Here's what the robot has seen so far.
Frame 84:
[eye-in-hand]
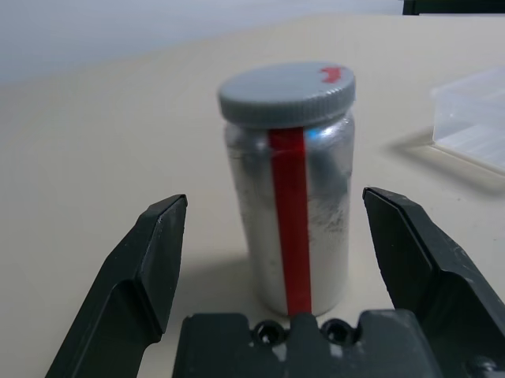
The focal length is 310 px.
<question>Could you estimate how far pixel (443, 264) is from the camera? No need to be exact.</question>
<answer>0.08 meters</answer>
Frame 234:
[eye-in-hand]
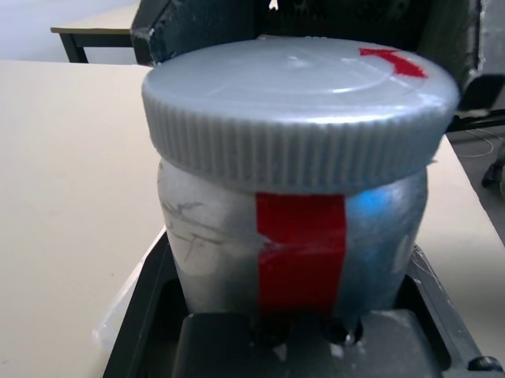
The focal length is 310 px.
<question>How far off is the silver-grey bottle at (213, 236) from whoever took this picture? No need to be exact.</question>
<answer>0.06 meters</answer>
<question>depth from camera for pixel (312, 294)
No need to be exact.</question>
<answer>0.06 meters</answer>
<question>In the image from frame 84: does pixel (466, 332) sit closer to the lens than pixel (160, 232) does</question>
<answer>Yes</answer>
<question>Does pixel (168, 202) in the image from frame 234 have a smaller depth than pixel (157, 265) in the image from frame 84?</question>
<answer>Yes</answer>
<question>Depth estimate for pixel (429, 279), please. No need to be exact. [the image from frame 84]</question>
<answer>0.08 meters</answer>
